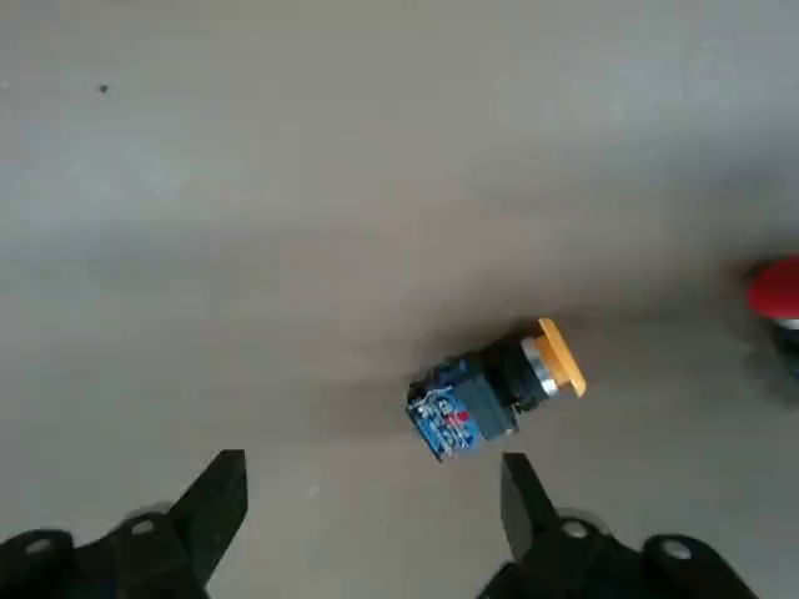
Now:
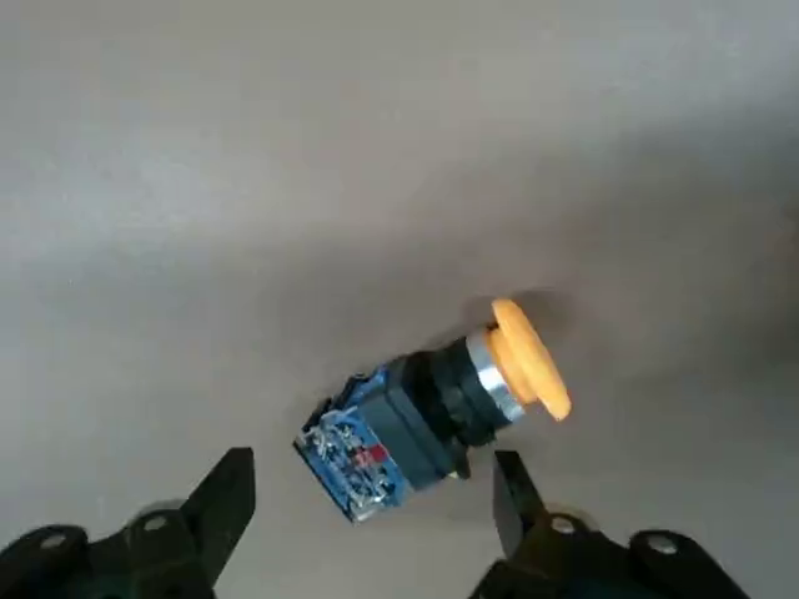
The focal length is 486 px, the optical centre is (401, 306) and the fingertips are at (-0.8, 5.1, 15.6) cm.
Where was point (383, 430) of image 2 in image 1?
[468, 402]
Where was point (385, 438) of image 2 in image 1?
[469, 407]
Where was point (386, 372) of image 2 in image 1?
[466, 363]
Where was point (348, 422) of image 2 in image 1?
[445, 396]
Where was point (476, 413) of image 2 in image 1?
[528, 391]
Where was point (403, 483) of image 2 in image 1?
[479, 435]
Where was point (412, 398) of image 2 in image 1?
[489, 382]
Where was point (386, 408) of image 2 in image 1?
[472, 388]
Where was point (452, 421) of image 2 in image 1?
[513, 396]
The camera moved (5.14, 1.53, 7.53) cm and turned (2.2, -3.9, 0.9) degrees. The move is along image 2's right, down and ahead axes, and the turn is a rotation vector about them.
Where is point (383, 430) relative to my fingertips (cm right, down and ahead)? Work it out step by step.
Same point in image 1: (468, 402)
Lens distortion: small
Without the rotation = (468, 402) rotated by (-2.2, 3.9, -0.9) degrees = (504, 421)
Shift in x = 504 − 383 = 121 px
Pixels from centre = 504 − 401 = 103 px
Depth = (focal length × move right − pixels from centre × move ahead) / shift = (486 × 5.14 − 103 × 7.53) / 121 = (2498.04 − 775.59) / 121 = 1722.45 / 121 = 14.2 cm
Right of the camera = (x − centre x) × depth / focal length = (383 − 401) × 14.2 / 486 = -0.5 cm
Down from the camera = (y − centre y) × depth / focal length = (430 − 306) × 14.2 / 486 = 3.6 cm
From the fingertips = (right, down, depth) − fingertips = (-0.5, 3.6, 14.2) − (-0.8, 5.1, 15.6) = (0.3, -1.5, -1.4) cm
Would closing now pinch that exact spot? maybe
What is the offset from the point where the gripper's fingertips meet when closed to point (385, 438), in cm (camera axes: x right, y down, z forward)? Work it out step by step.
Same point in image 1: (469, 407)
Lens distortion: small
Without the rotation = (469, 407) rotated by (-2.2, 3.9, -0.9) degrees = (506, 427)
Shift in x = 506 − 385 = 121 px
Pixels from centre = 506 − 401 = 105 px
Depth = (focal length × move right − pixels from centre × move ahead) / shift = (486 × 5.14 − 105 × 7.53) / 121 = (2498.04 − 790.65) / 121 = 1707.39 / 121 = 14.1 cm
Right of the camera = (x − centre x) × depth / focal length = (385 − 401) × 14.1 / 486 = -0.5 cm
Down from the camera = (y − centre y) × depth / focal length = (438 − 306) × 14.1 / 486 = 3.8 cm
From the fingertips = (right, down, depth) − fingertips = (-0.5, 3.8, 14.1) − (-0.8, 5.1, 15.6) = (0.3, -1.3, -1.5) cm
Would closing now pinch that exact spot? maybe
